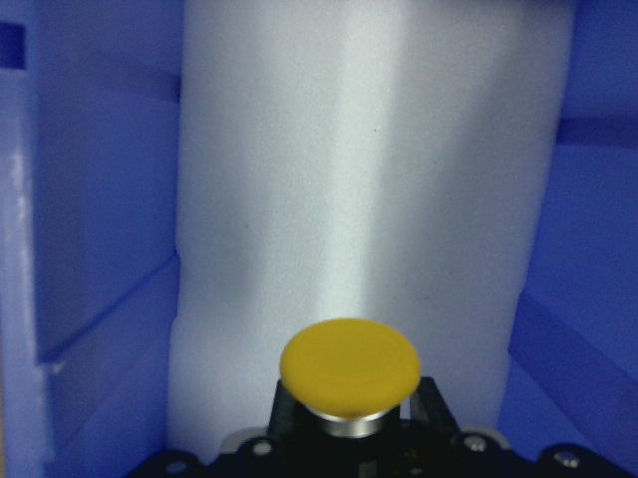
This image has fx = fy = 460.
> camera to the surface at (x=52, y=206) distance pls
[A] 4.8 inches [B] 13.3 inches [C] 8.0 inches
A
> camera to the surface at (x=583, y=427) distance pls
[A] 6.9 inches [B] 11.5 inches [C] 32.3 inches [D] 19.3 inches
A
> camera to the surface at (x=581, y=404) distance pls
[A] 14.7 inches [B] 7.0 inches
B
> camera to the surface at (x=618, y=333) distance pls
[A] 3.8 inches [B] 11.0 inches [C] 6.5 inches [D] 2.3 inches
C
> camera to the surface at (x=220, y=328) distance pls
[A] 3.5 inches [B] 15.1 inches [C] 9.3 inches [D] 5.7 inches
C
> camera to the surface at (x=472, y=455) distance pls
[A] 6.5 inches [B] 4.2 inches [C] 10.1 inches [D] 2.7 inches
B
